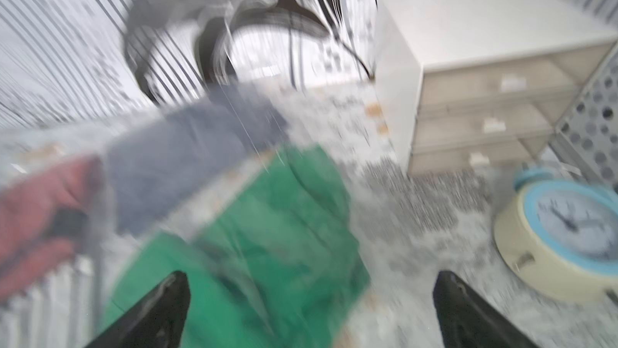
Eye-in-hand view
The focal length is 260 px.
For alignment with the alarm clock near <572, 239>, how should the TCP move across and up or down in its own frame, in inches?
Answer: Move the gripper 8.0 inches to the right and 2.7 inches down.
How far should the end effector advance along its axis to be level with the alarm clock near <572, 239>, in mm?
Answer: Approx. 86 millimeters.
